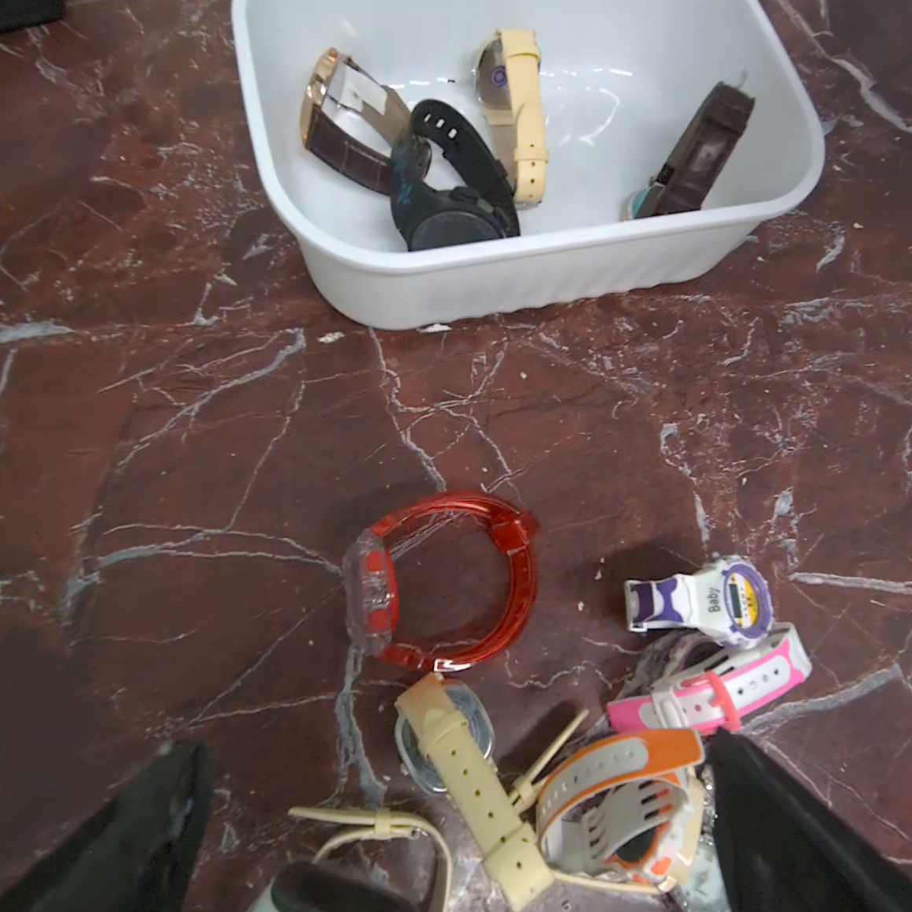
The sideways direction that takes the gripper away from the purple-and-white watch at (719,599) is left.
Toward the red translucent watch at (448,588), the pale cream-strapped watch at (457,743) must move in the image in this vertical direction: up.
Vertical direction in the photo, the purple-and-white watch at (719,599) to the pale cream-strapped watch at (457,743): down.
